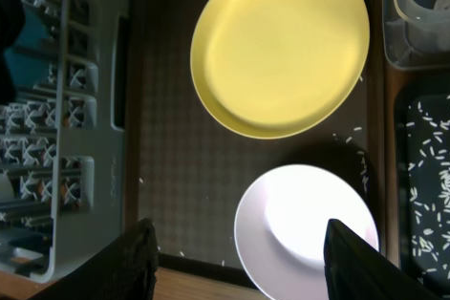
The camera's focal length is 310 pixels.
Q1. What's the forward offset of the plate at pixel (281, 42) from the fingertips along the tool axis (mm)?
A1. 261

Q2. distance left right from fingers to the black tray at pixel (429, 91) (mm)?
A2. right: 161

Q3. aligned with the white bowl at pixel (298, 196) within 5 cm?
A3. no

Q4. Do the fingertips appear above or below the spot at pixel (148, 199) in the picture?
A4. below

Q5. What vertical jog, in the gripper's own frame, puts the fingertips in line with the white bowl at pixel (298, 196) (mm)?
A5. down: 109

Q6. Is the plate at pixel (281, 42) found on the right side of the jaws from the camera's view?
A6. yes

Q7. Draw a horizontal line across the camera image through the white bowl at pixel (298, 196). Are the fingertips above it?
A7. no

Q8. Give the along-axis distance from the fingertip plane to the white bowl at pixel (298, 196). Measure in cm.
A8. 17.4

